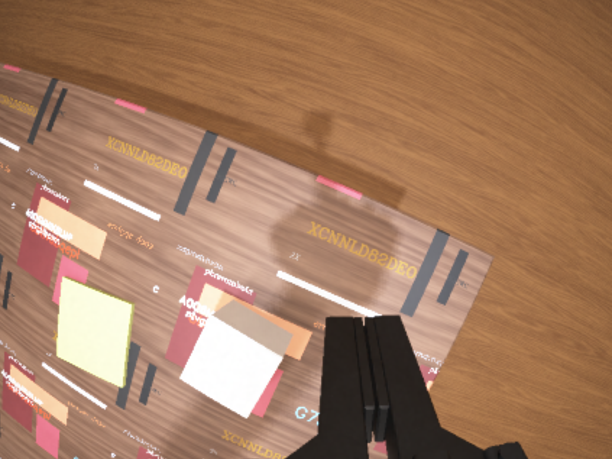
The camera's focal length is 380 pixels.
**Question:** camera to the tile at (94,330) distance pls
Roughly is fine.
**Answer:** The tile at (94,330) sits about 0.35m away.

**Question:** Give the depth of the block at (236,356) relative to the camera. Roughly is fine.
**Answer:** About 0.28m from the camera.

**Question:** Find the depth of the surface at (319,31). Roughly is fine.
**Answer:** I'd say 1.06m.

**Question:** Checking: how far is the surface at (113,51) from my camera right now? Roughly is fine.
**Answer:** 1.13m, roughly.

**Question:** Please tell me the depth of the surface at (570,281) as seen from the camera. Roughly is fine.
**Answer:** Looks like 0.99m.

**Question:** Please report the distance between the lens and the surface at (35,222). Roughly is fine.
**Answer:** That's 0.37m.

